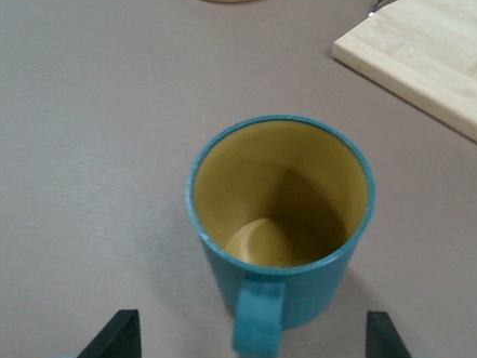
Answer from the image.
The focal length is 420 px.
Prompt: Where is the handle located at (257, 332) vertically relative to where my hand is pointing, in the wrist camera image (millimeters)?
Response: Up 3 mm

Prompt: Can you tell how far the handle located at (257, 332) is from the camera (millimeters)?
Response: 163 mm

Prompt: How deep is the cup located at (279, 196) relative to the fingertips, in the gripper's pointing direction (millimeters)?
Response: 103 mm

Prompt: Does the direction the gripper faces take it within 24 mm of the cup located at (279, 196)?
Response: No

